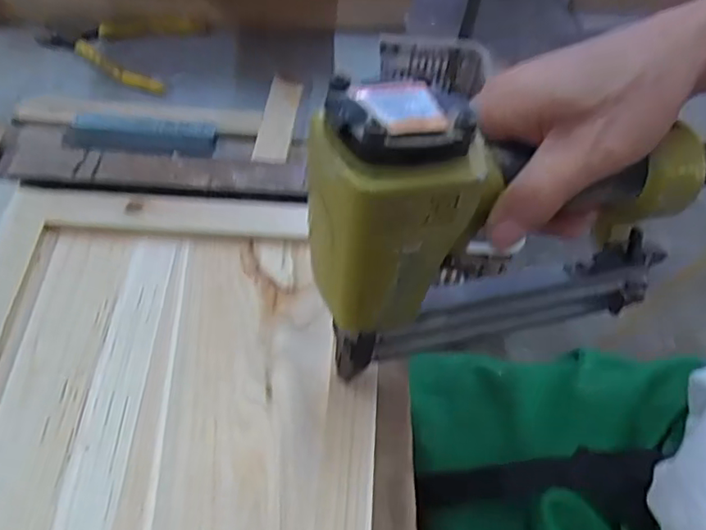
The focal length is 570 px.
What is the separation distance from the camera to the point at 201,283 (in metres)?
0.372

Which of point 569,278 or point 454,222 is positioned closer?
point 454,222

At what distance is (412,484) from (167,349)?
0.526 ft

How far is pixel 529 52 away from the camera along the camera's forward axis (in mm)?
2085

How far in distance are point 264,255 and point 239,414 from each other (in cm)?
11.5

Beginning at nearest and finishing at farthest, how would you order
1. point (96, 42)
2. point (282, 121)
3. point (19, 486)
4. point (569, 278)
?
point (19, 486)
point (569, 278)
point (282, 121)
point (96, 42)

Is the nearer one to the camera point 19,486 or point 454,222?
point 454,222

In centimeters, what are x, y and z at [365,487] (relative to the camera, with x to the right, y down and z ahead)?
(0.6, 11.9, 31.0)

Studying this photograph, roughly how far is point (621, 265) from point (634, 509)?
0.143 meters

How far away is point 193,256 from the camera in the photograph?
38.5 centimetres

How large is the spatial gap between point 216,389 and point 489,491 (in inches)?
7.55

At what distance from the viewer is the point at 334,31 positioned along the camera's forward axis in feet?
1.925

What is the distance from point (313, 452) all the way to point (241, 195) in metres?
0.195

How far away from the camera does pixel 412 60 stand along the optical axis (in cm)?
123.3

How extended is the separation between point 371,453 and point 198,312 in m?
0.135

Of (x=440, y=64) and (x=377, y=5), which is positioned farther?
(x=440, y=64)

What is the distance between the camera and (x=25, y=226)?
383 millimetres

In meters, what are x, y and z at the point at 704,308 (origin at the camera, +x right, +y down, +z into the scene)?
(0.662, 0.082, 1.095)

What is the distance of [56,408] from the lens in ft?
1.044

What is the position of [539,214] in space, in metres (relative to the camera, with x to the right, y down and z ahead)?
(0.079, -0.021, 0.244)

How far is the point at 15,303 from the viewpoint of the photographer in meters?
0.346

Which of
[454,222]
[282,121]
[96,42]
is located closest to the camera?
[454,222]

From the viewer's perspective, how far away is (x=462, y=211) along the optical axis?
0.223m
